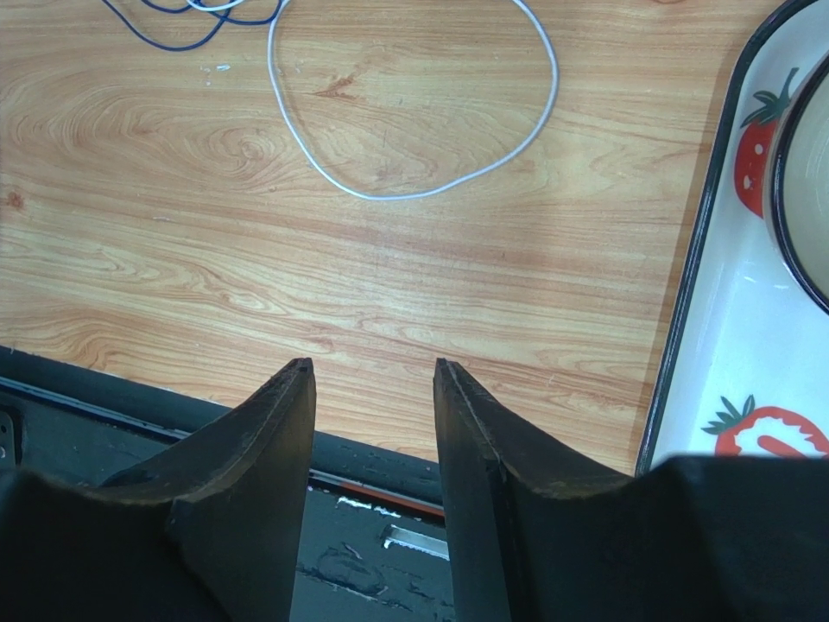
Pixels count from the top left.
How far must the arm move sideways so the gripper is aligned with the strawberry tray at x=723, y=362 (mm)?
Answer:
165 mm right or so.
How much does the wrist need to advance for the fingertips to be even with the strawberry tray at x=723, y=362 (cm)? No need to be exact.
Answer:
6 cm or so.
